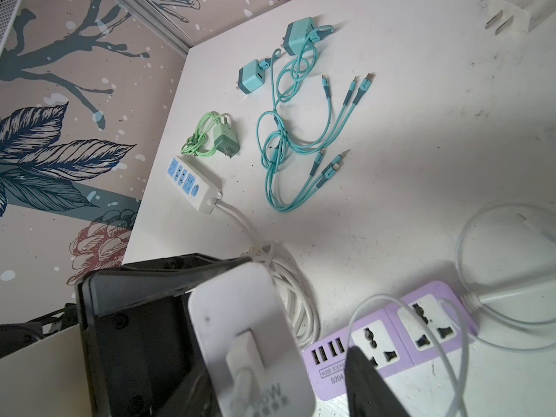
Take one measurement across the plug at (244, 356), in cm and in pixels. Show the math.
Physical size ≈ 2.9 cm
Edge pixels: (207, 369), (295, 340)
Size in pixels = √((295 - 207)² + (369 - 340)²) = 93 px
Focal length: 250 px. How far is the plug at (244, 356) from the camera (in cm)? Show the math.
Distance from the camera = focal length · physical size / size in pixels = 250 · 2.9 / 93 = 7.8 cm
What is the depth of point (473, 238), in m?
0.23
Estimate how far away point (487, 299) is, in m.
0.20
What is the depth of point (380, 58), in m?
0.33
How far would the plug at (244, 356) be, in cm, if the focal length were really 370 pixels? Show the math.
Distance from the camera = focal length · physical size / size in pixels = 370 · 2.9 / 93 = 11.5 cm
